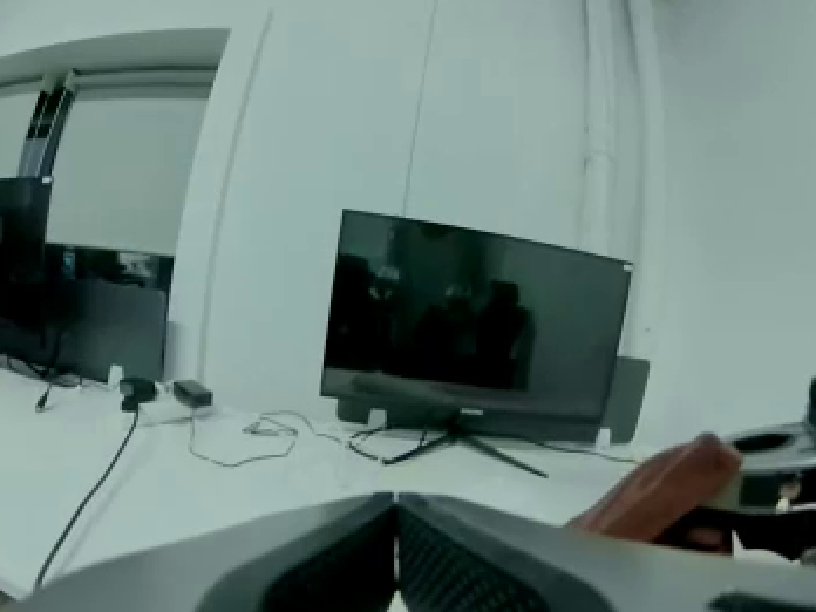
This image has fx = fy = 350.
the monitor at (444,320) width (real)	14 inches
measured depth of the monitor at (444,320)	26 inches
